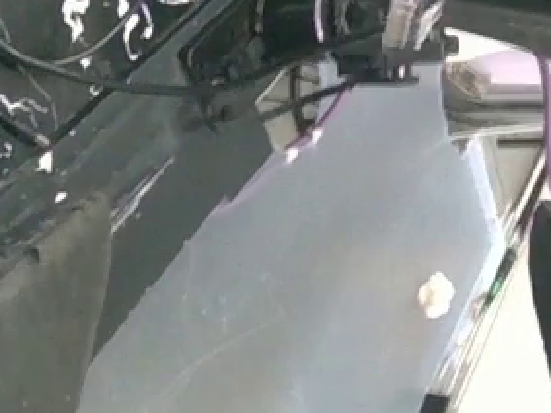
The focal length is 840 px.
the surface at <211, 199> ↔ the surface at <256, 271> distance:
80 mm
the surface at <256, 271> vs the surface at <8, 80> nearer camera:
the surface at <8, 80>
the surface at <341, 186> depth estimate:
741 mm
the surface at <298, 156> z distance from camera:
683 mm
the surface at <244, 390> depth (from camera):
644 mm
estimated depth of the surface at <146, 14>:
532 mm
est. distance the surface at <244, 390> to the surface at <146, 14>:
286 mm
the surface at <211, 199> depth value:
596 mm
